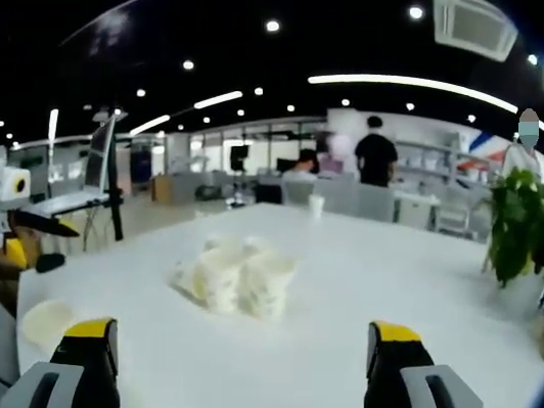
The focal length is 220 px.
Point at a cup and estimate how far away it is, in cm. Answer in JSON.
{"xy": [217, 270], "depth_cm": 29.3}
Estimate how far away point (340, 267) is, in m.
0.45
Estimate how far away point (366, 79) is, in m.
2.29
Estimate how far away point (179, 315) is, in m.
0.30
